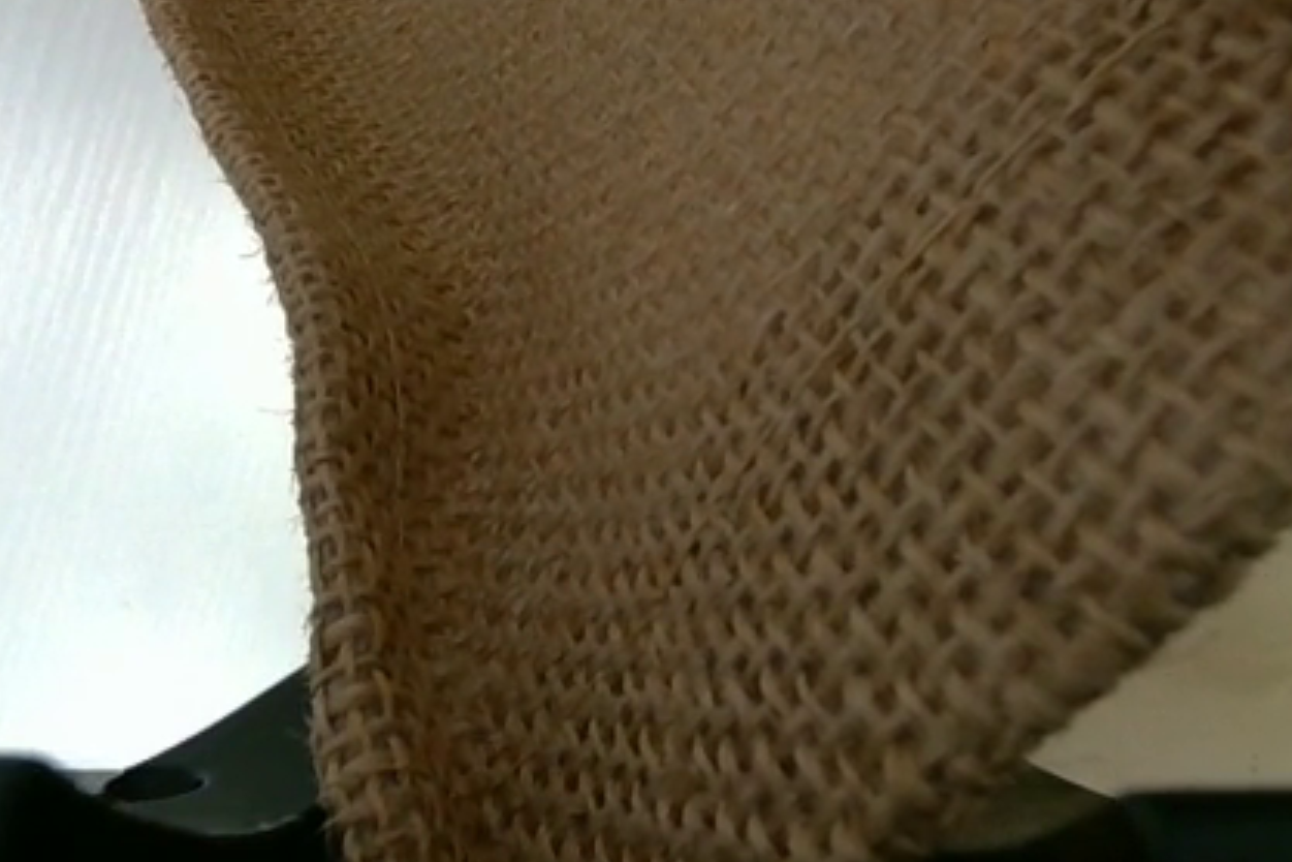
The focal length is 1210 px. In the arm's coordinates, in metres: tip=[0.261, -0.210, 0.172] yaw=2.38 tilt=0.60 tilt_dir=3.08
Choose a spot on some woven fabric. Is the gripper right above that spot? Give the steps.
Woven fabric: pixel (869, 144)
Spot straight below the gripper: (277, 190)
Gap right in the image ≈ -0.003 m
Gap up in the image ≈ 0.065 m
Image right, in the arm's axes = (cos(yaw), sin(yaw)) = (cos(2.38), sin(2.38)) = (-0.724, 0.690)
Image up, in the arm's axes = (-sin(yaw), cos(yaw)) = (-0.690, -0.724)
Move = gap right × image right + gap up × image up = -0.003 × (-0.724, 0.690) + 0.065 × (-0.690, -0.724) = (-0.043, -0.049) m
Target = tip + move = (0.261, -0.210) + (-0.043, -0.049) = (0.218, -0.259) m
Distance to move = √((-0.043)² + (-0.049)²) = 0.065 m
Lined up (within 0.02 m)? 0.065 ≥ 0.02, so no
